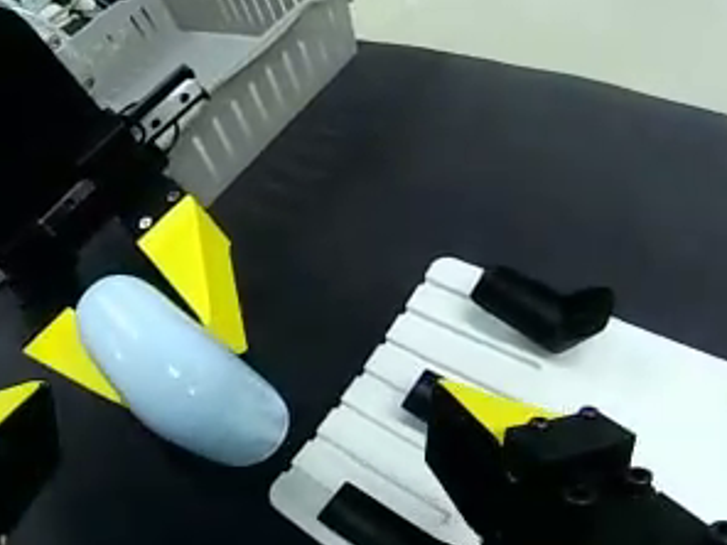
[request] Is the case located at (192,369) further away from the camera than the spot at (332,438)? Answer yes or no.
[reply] No.
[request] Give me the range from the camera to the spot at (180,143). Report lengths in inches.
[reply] 12.8 inches.
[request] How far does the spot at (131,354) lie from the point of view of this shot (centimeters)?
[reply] 9.5 centimeters.
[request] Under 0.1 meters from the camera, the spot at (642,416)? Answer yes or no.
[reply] No.
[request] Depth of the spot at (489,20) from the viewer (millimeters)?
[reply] 1790 millimeters.
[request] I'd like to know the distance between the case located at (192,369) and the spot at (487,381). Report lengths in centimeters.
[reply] 17.1 centimeters.
